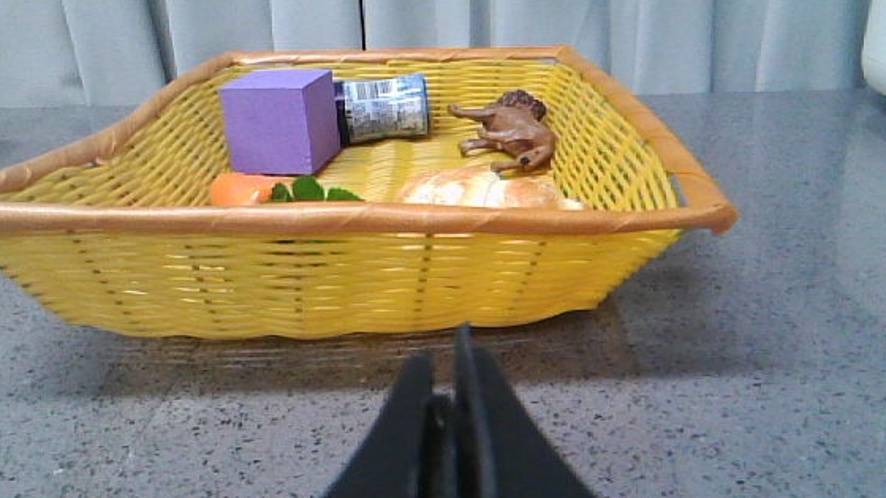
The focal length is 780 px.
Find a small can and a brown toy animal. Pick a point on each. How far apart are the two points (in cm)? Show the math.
Small can: pixel (385, 105), depth ≈ 57.6 cm
Brown toy animal: pixel (510, 130), depth ≈ 52.9 cm
Gap in the image plane ≈ 9.1 cm
Depth gap = 57.6 − 52.9 = 4.7 cm
Straight-line distance = √(gap in the image plane² + depth gap²) = √(9.1² + 4.7²) = 10.2 cm
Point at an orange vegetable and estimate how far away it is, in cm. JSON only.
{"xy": [252, 188], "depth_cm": 37.6}
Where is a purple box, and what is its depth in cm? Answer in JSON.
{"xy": [277, 117], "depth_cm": 51.1}
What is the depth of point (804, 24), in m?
0.74
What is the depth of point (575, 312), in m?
0.36
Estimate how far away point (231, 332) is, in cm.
30.5
